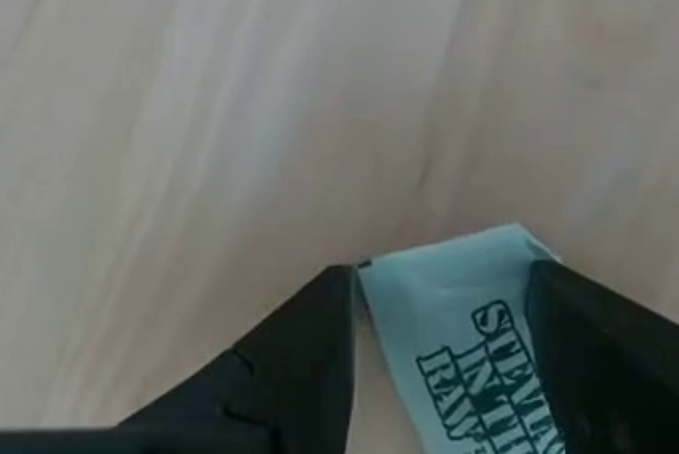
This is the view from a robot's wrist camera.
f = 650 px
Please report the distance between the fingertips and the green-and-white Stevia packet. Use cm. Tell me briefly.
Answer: Looks like 0.3 cm.
